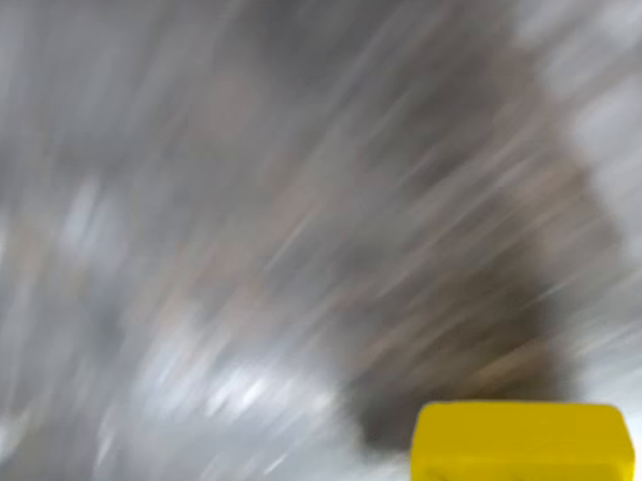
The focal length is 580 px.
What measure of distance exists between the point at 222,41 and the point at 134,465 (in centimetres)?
7.7

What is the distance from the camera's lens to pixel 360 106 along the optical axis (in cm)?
10.2

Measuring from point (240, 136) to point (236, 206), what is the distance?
0.037ft

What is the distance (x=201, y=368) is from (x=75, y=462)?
0.03m

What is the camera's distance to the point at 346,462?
0.388 feet

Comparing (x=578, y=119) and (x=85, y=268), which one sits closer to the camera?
(x=578, y=119)

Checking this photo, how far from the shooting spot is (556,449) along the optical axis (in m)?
0.07

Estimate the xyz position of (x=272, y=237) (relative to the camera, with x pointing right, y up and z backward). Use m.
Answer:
(-0.007, 0.001, -0.111)

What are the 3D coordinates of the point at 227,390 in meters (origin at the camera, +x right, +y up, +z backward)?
(-0.016, -0.026, -0.120)

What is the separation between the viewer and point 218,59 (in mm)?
105

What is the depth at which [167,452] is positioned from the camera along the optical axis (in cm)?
12.6

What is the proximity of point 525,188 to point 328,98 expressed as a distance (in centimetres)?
3.6

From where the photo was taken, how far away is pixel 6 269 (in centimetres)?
12.3

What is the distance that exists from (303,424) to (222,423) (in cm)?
1.5

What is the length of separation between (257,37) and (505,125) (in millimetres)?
42

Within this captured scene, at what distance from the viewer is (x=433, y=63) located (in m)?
0.10

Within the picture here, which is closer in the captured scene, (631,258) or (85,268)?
(631,258)

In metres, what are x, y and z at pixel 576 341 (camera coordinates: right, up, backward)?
(0.048, -0.018, -0.102)

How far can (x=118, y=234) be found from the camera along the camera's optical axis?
0.383 ft

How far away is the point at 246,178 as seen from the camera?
10.9cm
